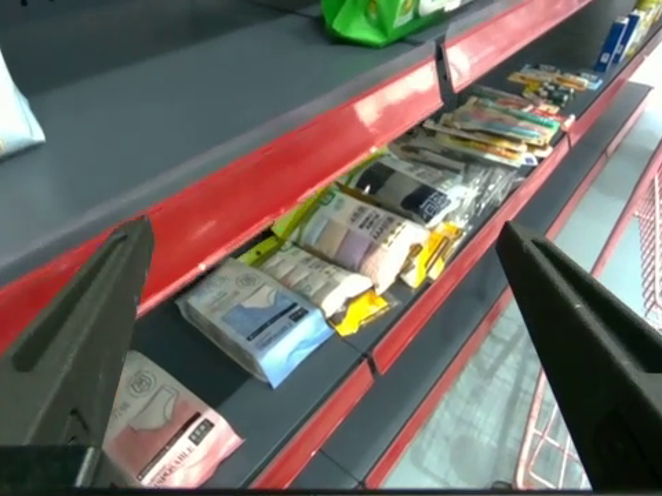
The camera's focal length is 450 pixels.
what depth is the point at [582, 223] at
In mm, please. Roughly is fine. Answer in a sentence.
The depth is 1724 millimeters.
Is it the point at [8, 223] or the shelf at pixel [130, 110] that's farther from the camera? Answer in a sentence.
It would be the shelf at pixel [130, 110].
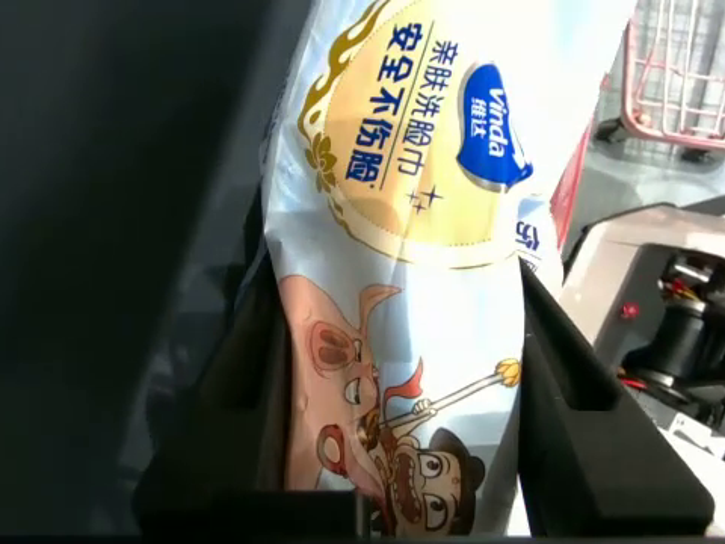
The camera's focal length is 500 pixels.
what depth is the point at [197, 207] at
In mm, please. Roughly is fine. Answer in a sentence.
The depth is 247 millimeters.
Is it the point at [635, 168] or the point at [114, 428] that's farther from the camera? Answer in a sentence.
It would be the point at [635, 168].
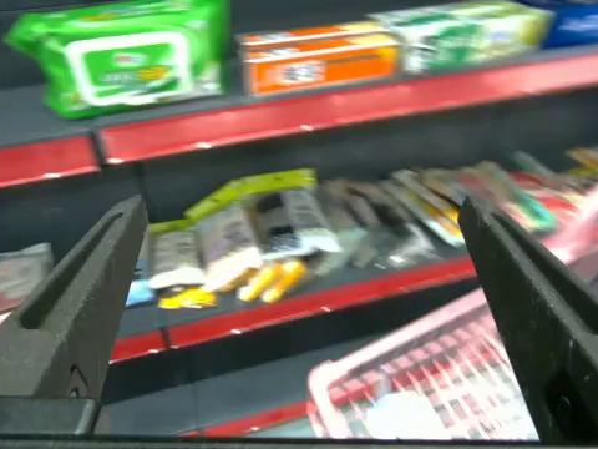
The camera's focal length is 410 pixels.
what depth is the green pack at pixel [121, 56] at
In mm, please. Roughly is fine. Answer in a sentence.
The depth is 408 millimeters.
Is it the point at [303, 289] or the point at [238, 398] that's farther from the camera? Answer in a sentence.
It would be the point at [238, 398].
